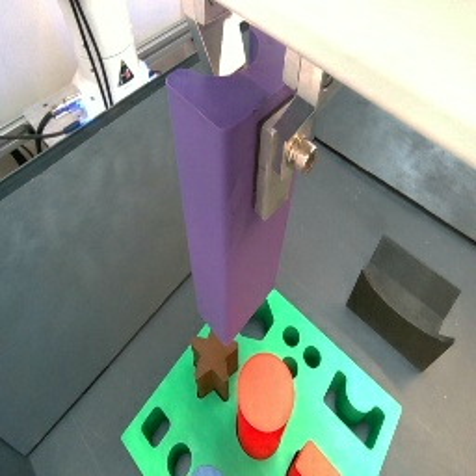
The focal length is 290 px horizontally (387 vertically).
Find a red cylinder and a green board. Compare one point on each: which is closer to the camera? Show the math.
Red cylinder: at (264, 402), depth: about 24.5 cm
Green board: at (356, 385), depth: about 34.7 cm
Depths: 24.5 < 34.7
Answer: red cylinder
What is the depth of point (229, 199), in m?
0.140
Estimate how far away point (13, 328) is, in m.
0.344
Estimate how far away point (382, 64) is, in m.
0.061
